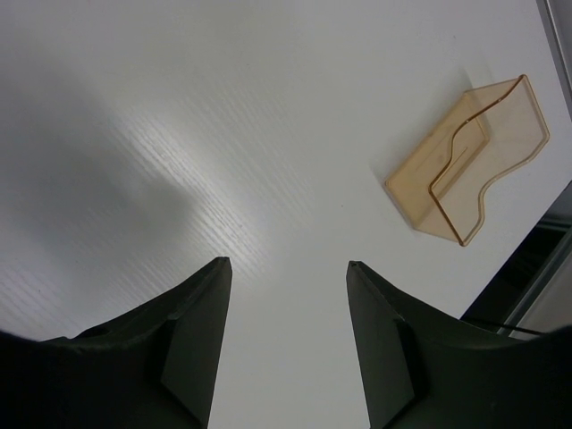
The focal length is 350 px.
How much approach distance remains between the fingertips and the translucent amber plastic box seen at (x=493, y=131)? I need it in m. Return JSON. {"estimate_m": 0.269}
